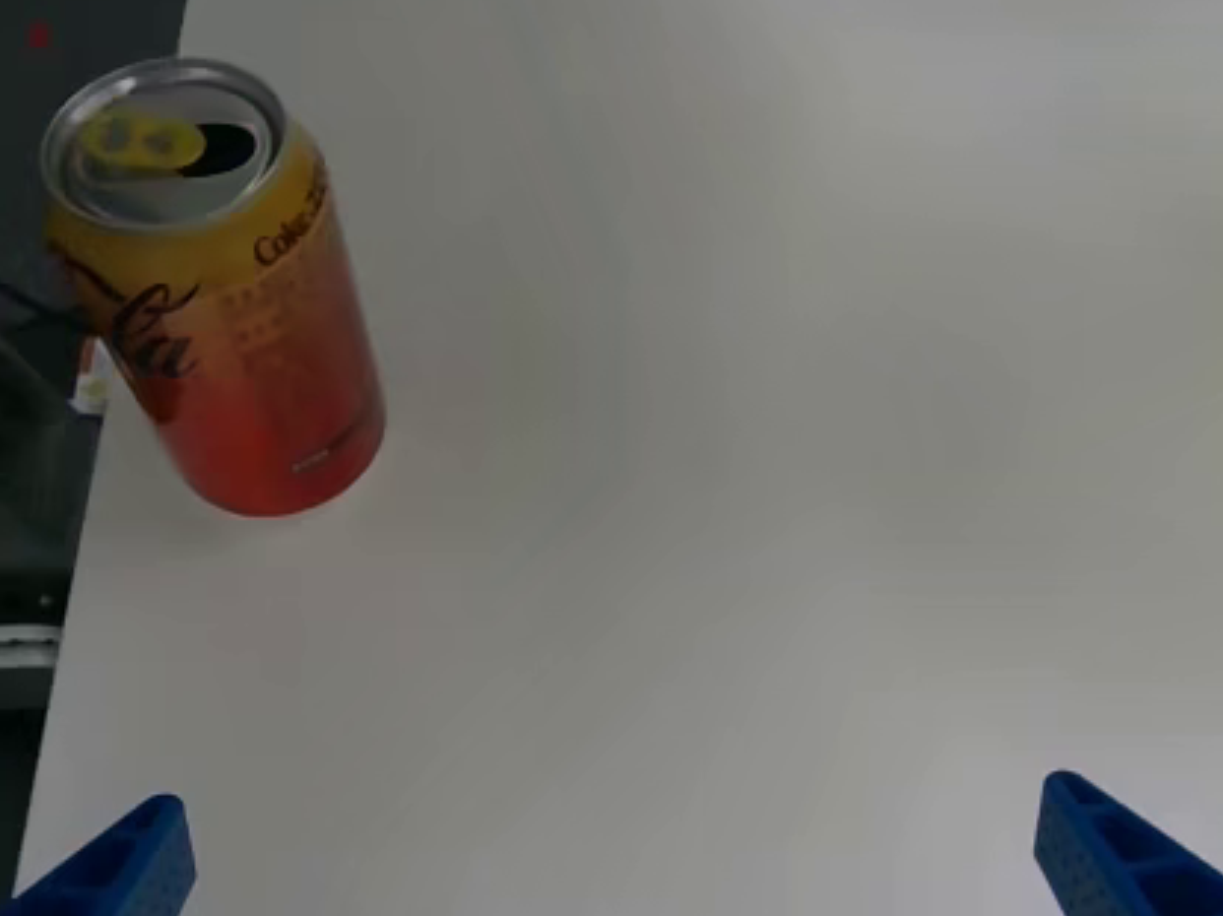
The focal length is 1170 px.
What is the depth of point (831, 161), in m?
0.437
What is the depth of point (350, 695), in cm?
31.7
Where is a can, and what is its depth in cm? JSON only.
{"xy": [211, 246], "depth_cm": 24.9}
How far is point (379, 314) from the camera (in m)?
0.386
